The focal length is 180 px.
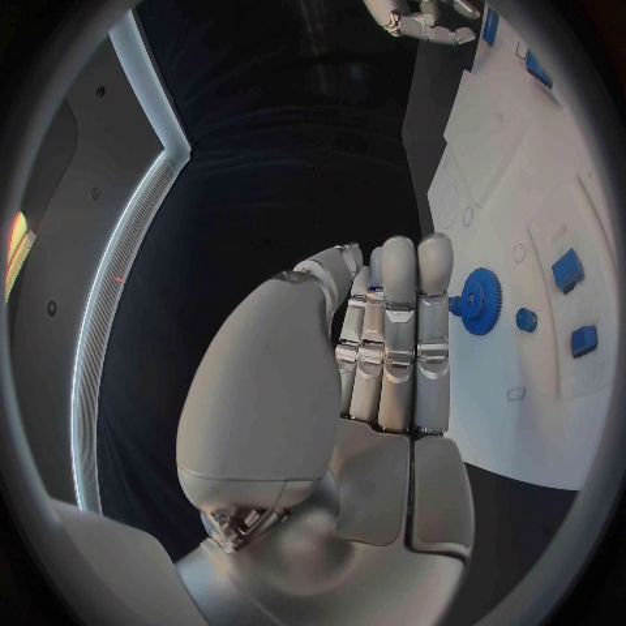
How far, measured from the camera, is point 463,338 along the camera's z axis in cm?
18.6

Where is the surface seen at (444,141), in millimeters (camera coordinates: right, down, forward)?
(221, -238, 204)

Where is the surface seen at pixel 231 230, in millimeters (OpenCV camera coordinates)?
(-407, -320, 763)

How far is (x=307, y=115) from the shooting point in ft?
2.623

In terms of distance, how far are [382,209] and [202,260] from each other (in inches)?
33.96

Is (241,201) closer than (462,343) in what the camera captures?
No

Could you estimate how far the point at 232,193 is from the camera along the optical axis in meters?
0.801

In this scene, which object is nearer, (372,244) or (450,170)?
(450,170)

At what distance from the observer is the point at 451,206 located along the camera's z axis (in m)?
0.210

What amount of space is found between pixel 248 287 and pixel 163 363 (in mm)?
551

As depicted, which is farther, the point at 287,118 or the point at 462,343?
the point at 287,118

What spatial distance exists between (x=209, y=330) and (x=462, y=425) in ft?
2.742

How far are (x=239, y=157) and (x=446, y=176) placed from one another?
1.071 metres

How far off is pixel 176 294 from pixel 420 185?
103.5cm

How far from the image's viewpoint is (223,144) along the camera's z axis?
87.4cm

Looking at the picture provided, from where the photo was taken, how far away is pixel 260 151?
82.3 centimetres

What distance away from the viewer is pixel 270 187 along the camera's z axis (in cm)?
77.9

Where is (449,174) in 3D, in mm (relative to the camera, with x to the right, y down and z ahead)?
(215, -181, 206)

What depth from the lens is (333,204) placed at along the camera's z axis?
0.730 m

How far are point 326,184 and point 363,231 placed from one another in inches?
10.21

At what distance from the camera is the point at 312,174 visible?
2.510ft
